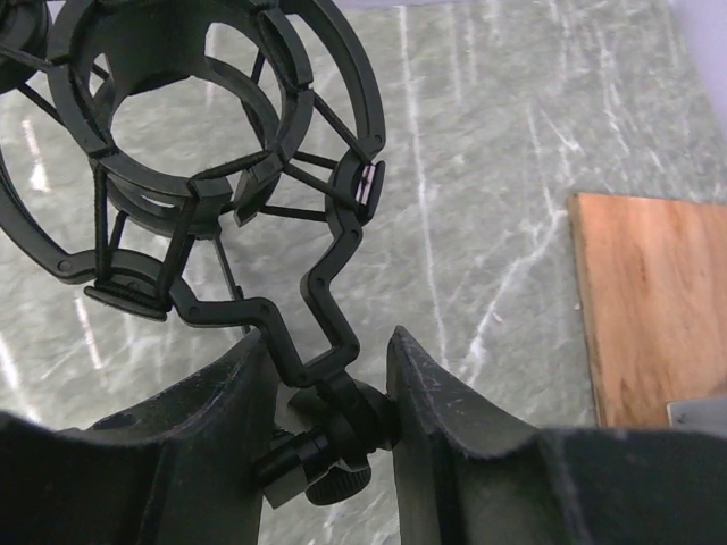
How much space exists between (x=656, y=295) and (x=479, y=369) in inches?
7.00

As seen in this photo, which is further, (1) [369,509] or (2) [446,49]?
(2) [446,49]

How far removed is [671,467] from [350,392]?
0.094 meters

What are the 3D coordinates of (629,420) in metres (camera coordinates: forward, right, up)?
(0.374, 0.203, -0.113)

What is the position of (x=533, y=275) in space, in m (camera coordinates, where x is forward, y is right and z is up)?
(0.382, 0.131, -0.002)

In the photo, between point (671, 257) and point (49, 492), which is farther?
point (671, 257)

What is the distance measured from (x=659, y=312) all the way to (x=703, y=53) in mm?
313

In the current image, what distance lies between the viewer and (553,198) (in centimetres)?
40.5

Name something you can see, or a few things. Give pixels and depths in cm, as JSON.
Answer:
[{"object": "empty black shock mount", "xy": [170, 148], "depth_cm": 30.0}]

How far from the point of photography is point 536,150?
1.341 ft

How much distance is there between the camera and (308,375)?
125 millimetres

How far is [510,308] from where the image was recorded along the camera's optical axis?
0.369 m

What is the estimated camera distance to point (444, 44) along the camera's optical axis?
395mm

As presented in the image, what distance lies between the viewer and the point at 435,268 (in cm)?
35.1

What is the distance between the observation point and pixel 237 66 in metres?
0.326

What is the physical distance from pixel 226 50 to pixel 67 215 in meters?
0.148

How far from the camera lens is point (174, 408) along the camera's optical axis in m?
0.082

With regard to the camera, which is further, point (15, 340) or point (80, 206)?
point (80, 206)
